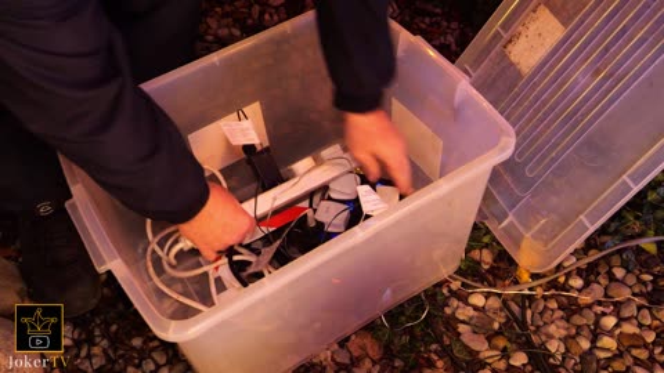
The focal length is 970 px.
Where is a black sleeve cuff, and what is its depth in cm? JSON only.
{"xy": [357, 102], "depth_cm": 174.6}
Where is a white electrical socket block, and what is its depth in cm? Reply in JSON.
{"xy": [296, 187], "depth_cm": 201.2}
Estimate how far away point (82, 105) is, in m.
1.514
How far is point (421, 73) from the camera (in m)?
1.948
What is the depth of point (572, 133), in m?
1.957
